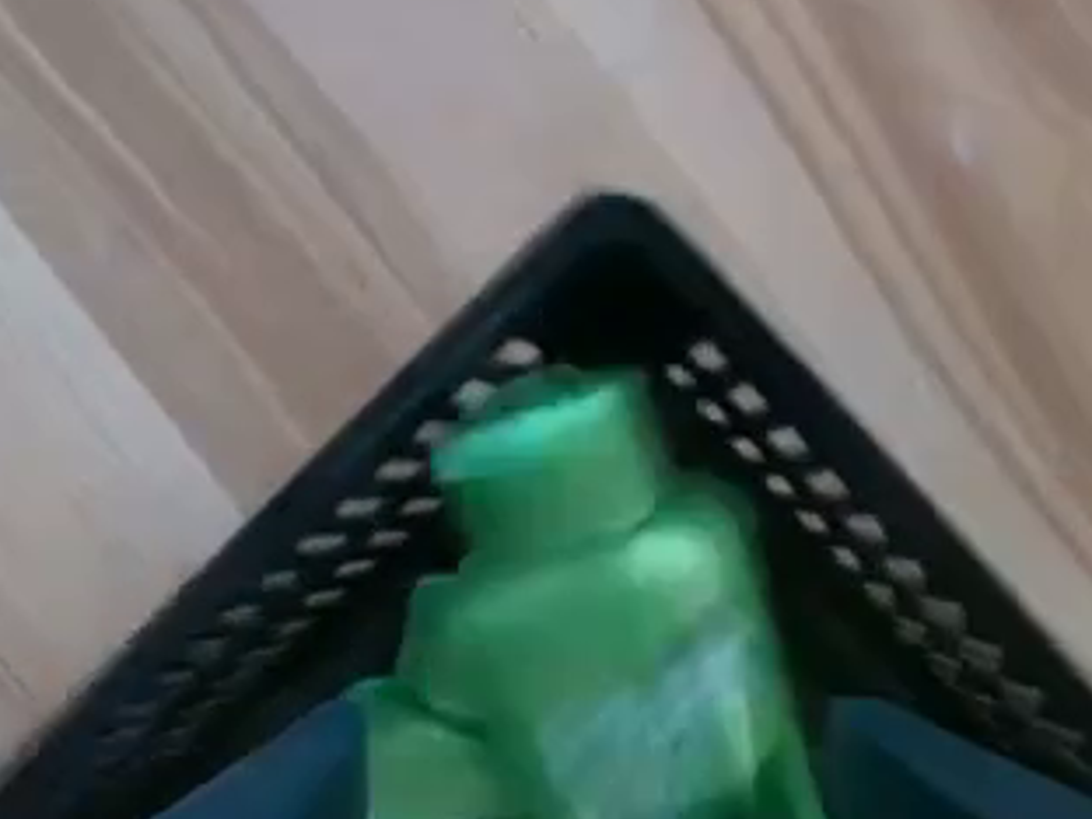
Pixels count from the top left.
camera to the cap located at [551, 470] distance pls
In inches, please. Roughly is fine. Maybe 5in.
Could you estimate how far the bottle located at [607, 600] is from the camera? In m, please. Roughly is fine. Roughly 0.13m from the viewpoint.
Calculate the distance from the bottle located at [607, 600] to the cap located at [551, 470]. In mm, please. It's about 17mm.
